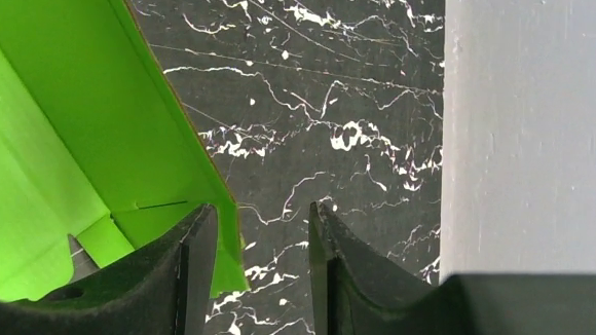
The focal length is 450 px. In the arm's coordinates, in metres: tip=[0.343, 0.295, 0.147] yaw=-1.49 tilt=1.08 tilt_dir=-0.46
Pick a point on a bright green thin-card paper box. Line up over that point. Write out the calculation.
Bright green thin-card paper box: at (24, 146)
Going straight down, the gripper lands at: (115, 191)
Gap right in the image: about -0.037 m
Gap up in the image: about 0.023 m
Image right, in the arm's axes = (cos(yaw), sin(yaw)) = (cos(-1.49), sin(-1.49)) = (0.081, -0.997)
Image up, in the arm's axes = (-sin(yaw), cos(yaw)) = (0.997, 0.081)
Move = gap right * image right + gap up * image up = -0.037 * (0.081, -0.997) + 0.023 * (0.997, 0.081) = (0.020, 0.039) m
Target = tip + move = (0.343, 0.295) + (0.020, 0.039) = (0.363, 0.334) m
Distance to move = sqrt(0.020^2 + 0.039^2) = 0.044 m
Already lined up (within 0.02 m)? 0.044 >= 0.02, so no
